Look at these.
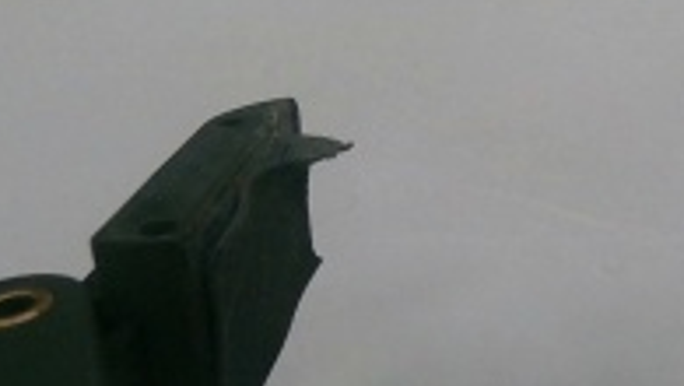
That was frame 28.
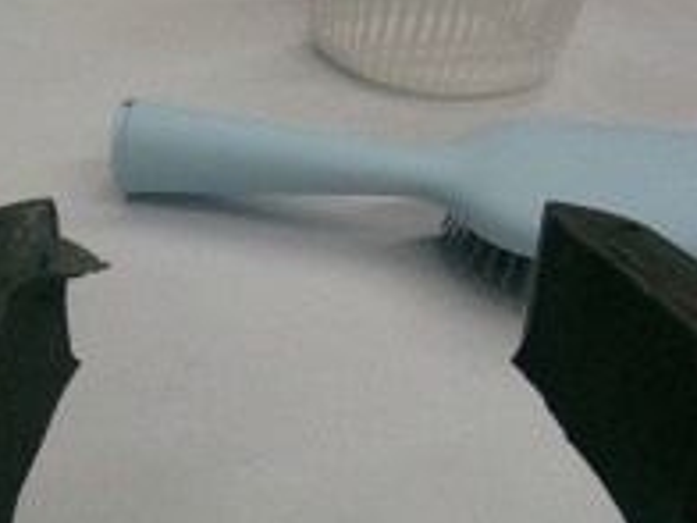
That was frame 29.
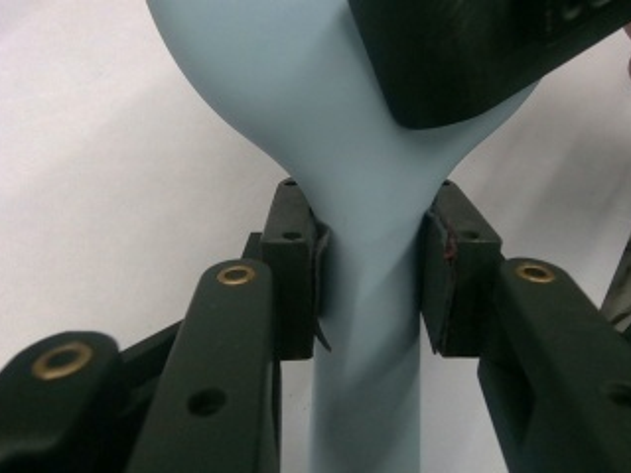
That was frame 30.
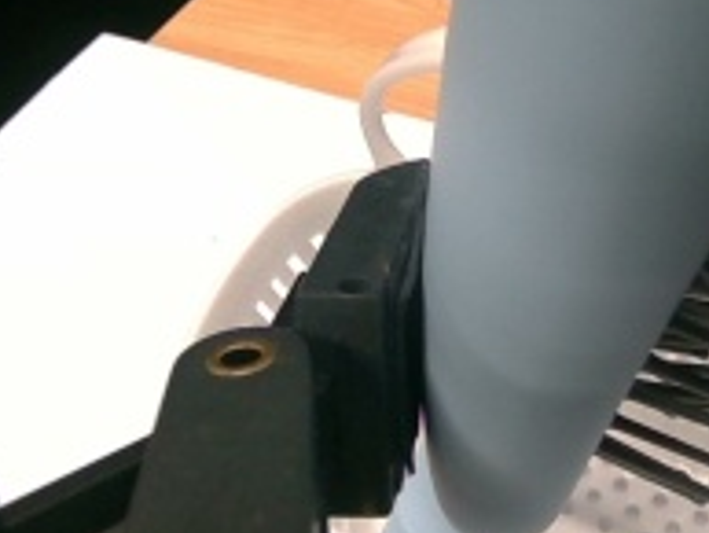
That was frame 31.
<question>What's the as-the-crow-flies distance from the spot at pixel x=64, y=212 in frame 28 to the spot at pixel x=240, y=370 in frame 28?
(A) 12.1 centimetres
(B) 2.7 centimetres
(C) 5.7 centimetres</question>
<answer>(A) 12.1 centimetres</answer>
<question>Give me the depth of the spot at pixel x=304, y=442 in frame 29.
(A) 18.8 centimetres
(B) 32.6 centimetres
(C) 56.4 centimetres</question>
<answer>(A) 18.8 centimetres</answer>
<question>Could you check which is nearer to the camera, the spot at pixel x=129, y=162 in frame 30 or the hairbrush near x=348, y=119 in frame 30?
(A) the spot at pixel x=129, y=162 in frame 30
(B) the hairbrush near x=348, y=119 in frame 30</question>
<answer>(B) the hairbrush near x=348, y=119 in frame 30</answer>
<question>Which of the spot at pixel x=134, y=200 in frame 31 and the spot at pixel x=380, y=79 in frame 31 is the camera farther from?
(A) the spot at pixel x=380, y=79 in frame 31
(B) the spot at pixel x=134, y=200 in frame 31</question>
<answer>(B) the spot at pixel x=134, y=200 in frame 31</answer>
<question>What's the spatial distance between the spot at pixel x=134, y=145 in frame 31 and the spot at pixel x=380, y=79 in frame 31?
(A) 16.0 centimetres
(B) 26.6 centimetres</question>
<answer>(B) 26.6 centimetres</answer>
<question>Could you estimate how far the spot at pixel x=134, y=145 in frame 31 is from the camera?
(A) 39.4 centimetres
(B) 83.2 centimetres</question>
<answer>(A) 39.4 centimetres</answer>
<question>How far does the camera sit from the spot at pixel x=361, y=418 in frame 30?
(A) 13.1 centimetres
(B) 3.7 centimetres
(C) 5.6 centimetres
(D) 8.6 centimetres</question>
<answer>(D) 8.6 centimetres</answer>
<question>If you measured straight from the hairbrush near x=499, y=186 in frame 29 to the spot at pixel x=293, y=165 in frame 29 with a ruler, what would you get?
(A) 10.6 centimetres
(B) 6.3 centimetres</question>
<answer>(B) 6.3 centimetres</answer>
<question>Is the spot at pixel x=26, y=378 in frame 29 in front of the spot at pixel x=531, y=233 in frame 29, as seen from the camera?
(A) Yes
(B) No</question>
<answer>(A) Yes</answer>
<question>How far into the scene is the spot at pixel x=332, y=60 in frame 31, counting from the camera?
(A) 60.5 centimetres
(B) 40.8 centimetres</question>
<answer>(B) 40.8 centimetres</answer>
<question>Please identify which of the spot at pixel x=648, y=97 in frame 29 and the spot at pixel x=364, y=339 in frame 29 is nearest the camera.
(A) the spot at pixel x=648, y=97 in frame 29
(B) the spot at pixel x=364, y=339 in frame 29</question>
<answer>(B) the spot at pixel x=364, y=339 in frame 29</answer>
